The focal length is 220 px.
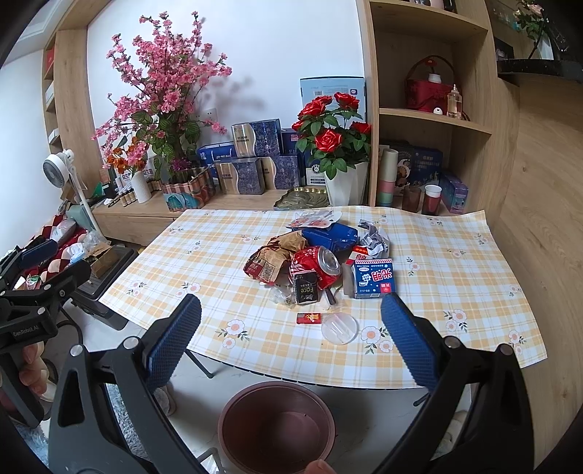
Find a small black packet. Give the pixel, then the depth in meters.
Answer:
[306, 290], 0.449 meters

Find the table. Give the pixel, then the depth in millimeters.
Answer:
(455, 255), 513 millimeters

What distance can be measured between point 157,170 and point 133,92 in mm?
608

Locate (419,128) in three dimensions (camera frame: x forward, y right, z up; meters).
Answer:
(0.804, 0.567, 0.469)

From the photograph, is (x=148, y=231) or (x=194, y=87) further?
(x=148, y=231)

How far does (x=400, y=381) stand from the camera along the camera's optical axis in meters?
0.28

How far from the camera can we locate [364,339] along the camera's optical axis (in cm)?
37.1

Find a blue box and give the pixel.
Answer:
(333, 233)

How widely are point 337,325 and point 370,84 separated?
2.334ft

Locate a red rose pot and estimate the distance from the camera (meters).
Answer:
(335, 146), 0.599 meters

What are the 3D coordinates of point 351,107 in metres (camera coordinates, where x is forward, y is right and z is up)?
(0.610, 0.187, 0.397)

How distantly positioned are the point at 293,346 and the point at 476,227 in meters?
0.72

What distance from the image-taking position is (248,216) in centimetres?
79.6

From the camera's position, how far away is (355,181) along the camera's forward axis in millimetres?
734

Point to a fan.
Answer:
(58, 171)

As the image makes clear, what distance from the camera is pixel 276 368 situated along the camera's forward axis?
1.118 ft

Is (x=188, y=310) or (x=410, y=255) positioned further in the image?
(x=410, y=255)

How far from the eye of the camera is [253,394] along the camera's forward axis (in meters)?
0.44

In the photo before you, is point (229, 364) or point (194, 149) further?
point (194, 149)

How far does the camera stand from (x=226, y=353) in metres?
0.37

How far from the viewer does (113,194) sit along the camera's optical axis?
1366 millimetres

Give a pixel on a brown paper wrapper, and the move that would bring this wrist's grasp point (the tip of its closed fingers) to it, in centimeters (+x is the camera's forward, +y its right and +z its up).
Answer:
(271, 257), offset (34.9, -4.5, -1.4)

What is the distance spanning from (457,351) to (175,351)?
4.55 inches
